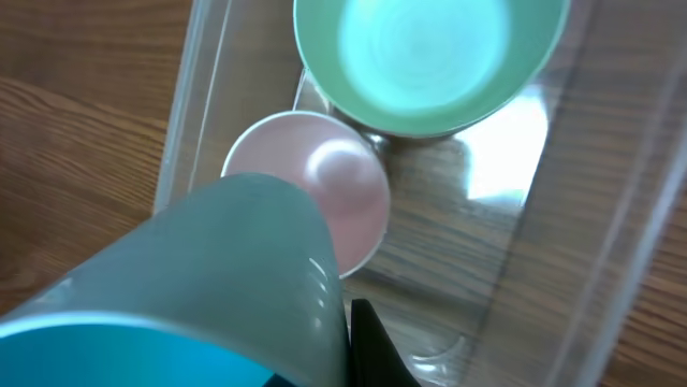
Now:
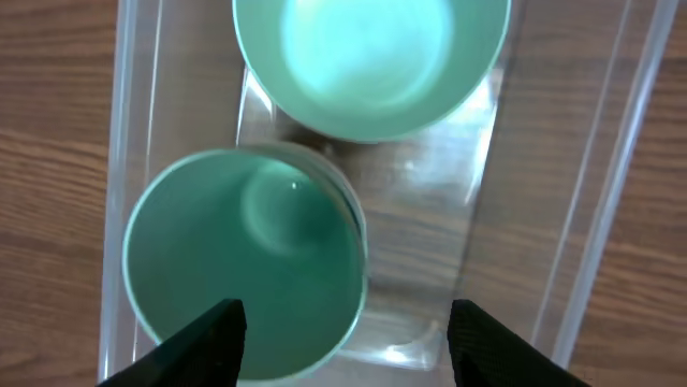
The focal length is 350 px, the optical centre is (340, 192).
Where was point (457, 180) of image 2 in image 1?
[503, 192]
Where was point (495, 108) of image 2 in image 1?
[550, 119]
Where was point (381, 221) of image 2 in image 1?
[417, 224]
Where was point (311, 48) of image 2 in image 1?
[367, 48]
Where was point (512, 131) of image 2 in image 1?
[568, 147]
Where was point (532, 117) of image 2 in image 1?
[593, 134]
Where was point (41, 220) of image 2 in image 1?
[118, 184]
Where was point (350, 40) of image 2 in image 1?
[405, 42]
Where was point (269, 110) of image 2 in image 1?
[322, 104]
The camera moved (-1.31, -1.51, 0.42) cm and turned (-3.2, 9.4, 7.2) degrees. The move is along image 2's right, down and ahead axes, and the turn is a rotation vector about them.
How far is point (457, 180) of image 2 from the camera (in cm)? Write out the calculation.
Match in image 1: (503, 192)
Lens distortion: small
Corrected for the turn = (503, 192) rotated by (3.2, -9.4, -7.2) degrees = (436, 157)
Parallax in y = 157 - 180 = -23 px
Pixels from centre = 157 - 192 = -35 px
Depth = (focal length · move down - pixels from centre · move ahead) / parallax = (350 · (-1.51) - (-35) · 0.42) / (-23) = (-528.5 - (-14.7)) / (-23) = -513.8 / (-23) = 22.3 cm
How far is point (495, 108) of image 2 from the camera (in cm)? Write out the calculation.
Match in image 1: (550, 119)
Lens distortion: small
Corrected for the turn = (550, 119) rotated by (3.2, -9.4, -7.2) degrees = (470, 84)
Parallax in x = 470 - 495 = -25 px
Pixels from centre = 470 - 340 = 130 px
Depth = (focal length · move right - pixels from centre · move ahead) / parallax = (350 · (-1.31) - 130 · 0.42) / (-25) = (-458.5 - 54.6) / (-25) = -513.1 / (-25) = 20.5 cm
